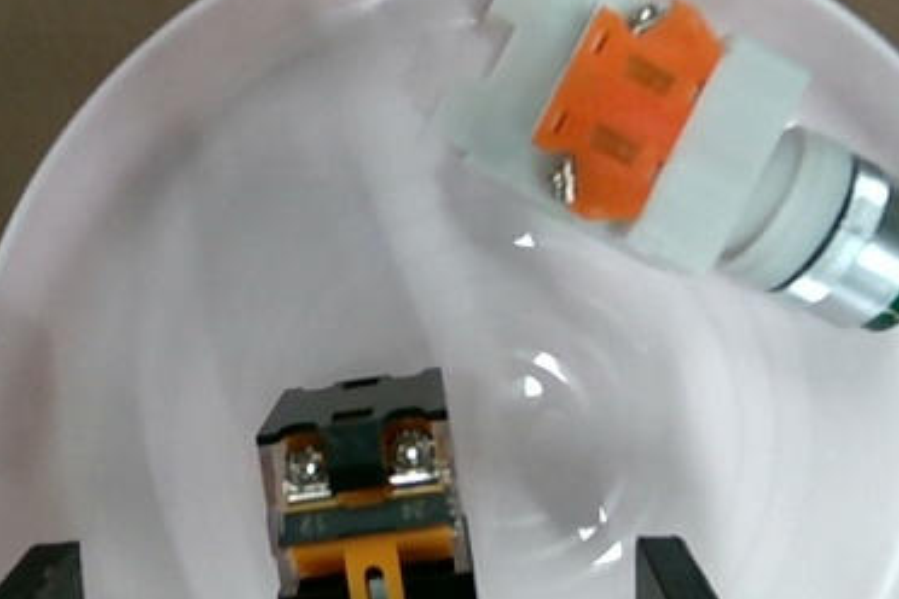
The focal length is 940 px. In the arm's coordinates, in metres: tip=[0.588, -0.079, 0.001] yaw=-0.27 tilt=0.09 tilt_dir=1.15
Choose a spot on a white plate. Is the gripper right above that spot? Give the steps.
White plate: pixel (252, 223)
Where the gripper would land: (359, 556)
Gap right in the picture ≈ -0.018 m
Gap up in the picture ≈ 0.058 m
Picture right, in the arm's axes = (cos(yaw), sin(yaw)) = (cos(-0.27), sin(-0.27)) = (0.964, -0.267)
Picture up, in the arm's axes = (-sin(yaw), cos(yaw)) = (0.267, 0.964)
Move = gap right * picture right + gap up * picture up = -0.018 * (0.964, -0.267) + 0.058 * (0.267, 0.964) = (-0.002, 0.061) m
New position = tip + move = (0.588, -0.079) + (-0.002, 0.061) = (0.586, -0.018) m
Distance to move = sqrt((-0.002)^2 + 0.061^2) = 0.061 m
Lined up (within 0.02 m)? 0.061 >= 0.02, so no
